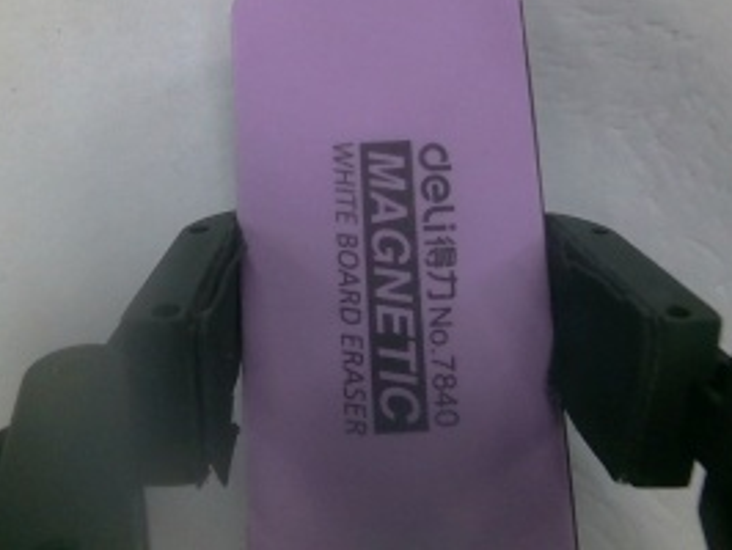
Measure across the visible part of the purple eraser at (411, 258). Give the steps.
Real size ≈ 4.1 cm
Edges: (245, 266), (542, 253)
Apparent size = √((542 - 245)² + (266 - 253)²) = 297 px
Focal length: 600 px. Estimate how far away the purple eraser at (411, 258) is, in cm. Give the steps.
Distance = focal length · real size / apparent size = 600 · 4.1 / 297 = 8.3 cm
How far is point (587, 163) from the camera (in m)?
0.127
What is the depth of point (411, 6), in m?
0.088
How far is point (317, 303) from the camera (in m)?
0.083
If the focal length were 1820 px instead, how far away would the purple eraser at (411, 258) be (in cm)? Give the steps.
Distance = focal length · real size / apparent size = 1820 · 4.1 / 297 = 25.1 cm
